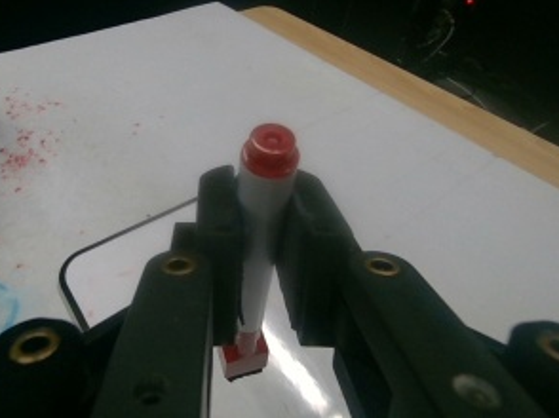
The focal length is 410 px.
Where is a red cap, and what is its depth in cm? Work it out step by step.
Position in the image: (270, 156)
Edge pixels: (270, 124), (270, 177)
Apparent size = 177 − 124 = 53 px
True size ≈ 1.1 cm
Depth = focal length × true size / apparent size = 410 × 1.1 / 53 = 8.5 cm
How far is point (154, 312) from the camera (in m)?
0.063
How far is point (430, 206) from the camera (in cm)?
29.8
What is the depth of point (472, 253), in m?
0.268
